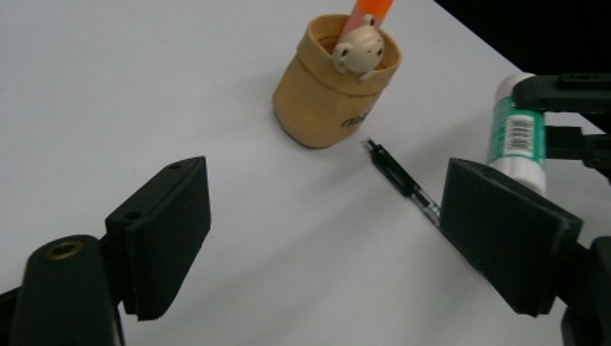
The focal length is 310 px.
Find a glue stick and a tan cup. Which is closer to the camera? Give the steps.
Glue stick: pixel (516, 147), depth ~ 15.1 cm
Tan cup: pixel (323, 101), depth ~ 22.0 cm
Comparison: 15.1 < 22.0
Answer: glue stick
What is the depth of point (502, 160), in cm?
14.9
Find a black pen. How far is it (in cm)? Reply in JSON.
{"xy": [385, 162], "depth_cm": 26.3}
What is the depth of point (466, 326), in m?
0.210
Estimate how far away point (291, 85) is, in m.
0.232
